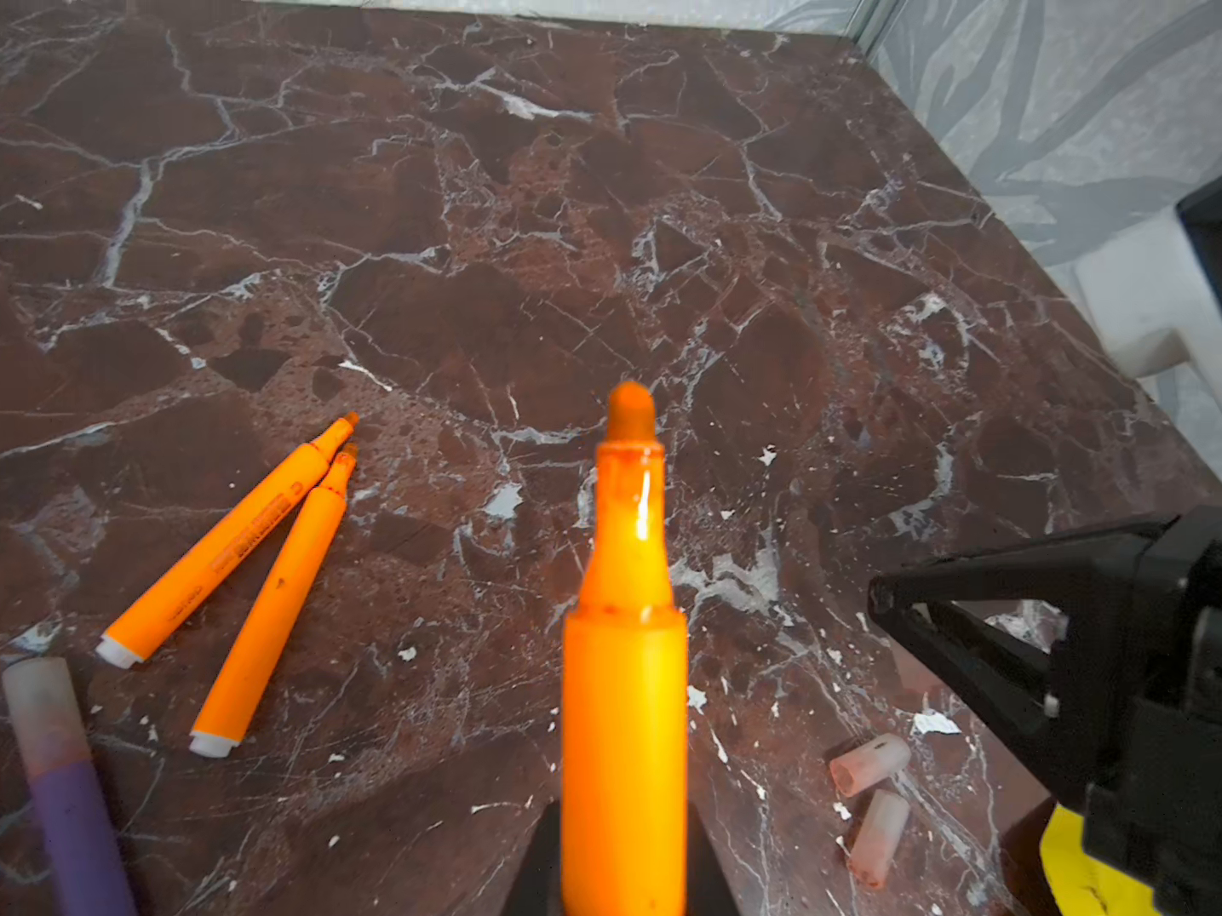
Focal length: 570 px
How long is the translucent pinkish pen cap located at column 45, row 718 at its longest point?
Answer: The object referred to as the translucent pinkish pen cap located at column 45, row 718 is roughly 4 cm long.
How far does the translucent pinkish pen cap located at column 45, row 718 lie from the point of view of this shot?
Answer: The translucent pinkish pen cap located at column 45, row 718 is at a depth of 18 cm.
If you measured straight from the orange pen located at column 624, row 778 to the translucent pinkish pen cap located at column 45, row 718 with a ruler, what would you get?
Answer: The orange pen located at column 624, row 778 and the translucent pinkish pen cap located at column 45, row 718 sit about 22 cm from each other.
